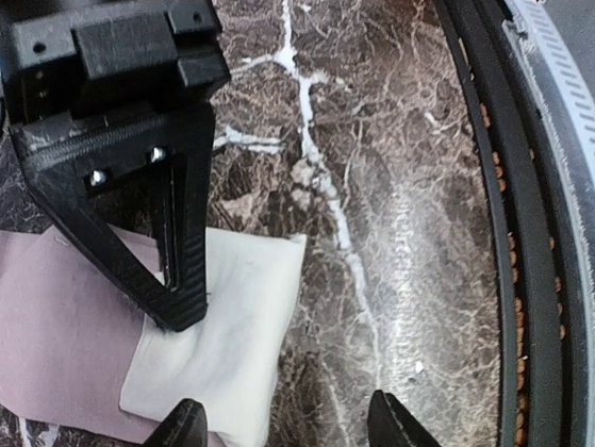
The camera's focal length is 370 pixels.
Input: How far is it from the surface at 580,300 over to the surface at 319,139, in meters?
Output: 0.167 meters
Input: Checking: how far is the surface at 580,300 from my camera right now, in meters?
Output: 0.154 meters
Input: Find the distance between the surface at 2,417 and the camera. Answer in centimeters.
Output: 11.9 centimeters
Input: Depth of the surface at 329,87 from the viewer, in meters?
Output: 0.198 meters
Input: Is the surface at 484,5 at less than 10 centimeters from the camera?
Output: no
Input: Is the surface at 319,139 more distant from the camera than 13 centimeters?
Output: yes
